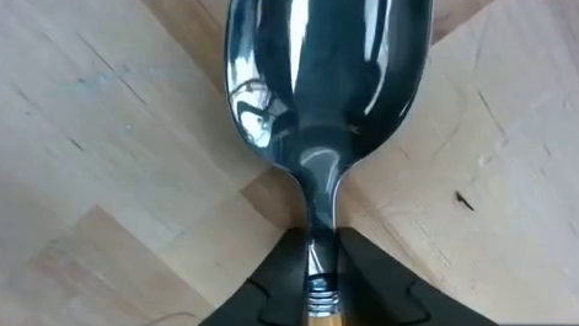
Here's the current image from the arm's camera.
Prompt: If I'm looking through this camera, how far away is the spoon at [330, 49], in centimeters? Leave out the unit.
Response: 8

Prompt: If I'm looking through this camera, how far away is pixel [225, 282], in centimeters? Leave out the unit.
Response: 11

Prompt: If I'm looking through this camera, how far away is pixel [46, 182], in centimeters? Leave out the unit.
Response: 9

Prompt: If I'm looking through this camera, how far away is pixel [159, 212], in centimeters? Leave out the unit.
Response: 10

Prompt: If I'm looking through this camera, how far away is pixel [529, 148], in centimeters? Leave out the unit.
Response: 10

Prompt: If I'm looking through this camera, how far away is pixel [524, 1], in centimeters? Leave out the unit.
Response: 9

